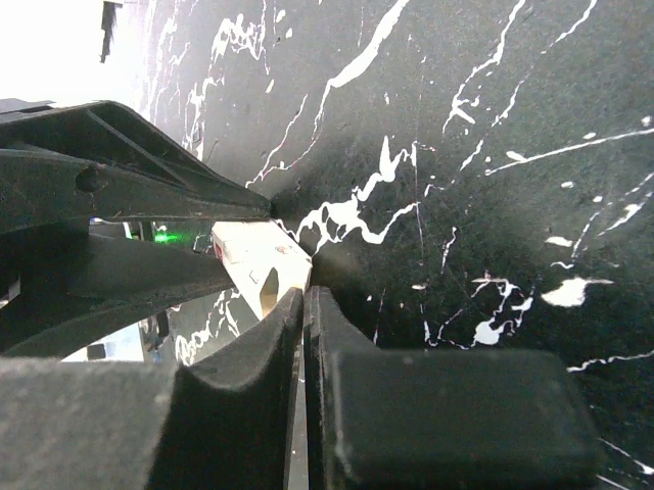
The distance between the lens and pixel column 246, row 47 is 19.5 centimeters.
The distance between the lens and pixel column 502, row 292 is 9.5 centimeters.
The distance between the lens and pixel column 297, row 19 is 15.9 centimeters.
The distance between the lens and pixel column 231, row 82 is 21.2 centimeters.
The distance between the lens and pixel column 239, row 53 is 20.3 centimeters.
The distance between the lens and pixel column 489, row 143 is 9.6 centimeters.
